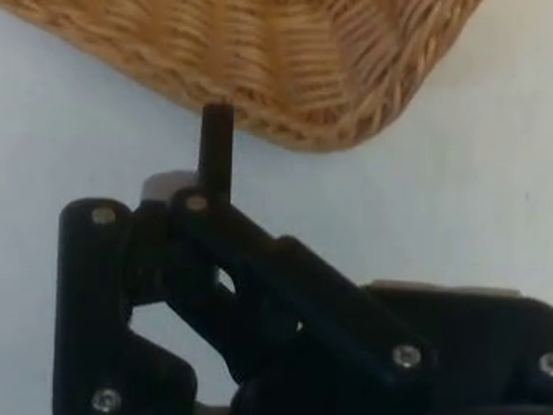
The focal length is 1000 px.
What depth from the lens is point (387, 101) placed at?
364 millimetres

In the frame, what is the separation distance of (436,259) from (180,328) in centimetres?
13.4

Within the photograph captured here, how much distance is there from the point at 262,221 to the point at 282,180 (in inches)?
0.95

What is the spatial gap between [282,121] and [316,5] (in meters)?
0.06

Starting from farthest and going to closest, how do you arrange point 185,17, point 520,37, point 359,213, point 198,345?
point 198,345, point 359,213, point 520,37, point 185,17

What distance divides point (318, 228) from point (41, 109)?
0.13 metres

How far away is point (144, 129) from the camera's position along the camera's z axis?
441 mm

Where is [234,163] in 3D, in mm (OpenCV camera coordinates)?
(-19, -19, 448)

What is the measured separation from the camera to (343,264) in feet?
1.55

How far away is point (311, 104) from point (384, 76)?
0.095ft

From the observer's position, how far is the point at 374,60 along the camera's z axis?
14.49 inches

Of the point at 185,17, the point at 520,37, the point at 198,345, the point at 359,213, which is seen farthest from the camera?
the point at 198,345

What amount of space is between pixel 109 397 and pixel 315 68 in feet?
0.83

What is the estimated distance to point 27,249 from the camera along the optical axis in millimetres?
479

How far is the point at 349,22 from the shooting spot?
15.13 inches

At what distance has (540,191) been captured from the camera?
44.6 centimetres

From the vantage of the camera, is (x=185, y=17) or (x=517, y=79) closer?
(x=185, y=17)

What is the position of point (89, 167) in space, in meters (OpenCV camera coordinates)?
(-0.084, -0.018, 0.453)

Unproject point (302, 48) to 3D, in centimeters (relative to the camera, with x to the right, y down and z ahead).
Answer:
(1.0, -6.0, 38.7)

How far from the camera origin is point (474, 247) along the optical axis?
464mm

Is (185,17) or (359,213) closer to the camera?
(185,17)

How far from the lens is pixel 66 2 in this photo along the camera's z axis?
350mm
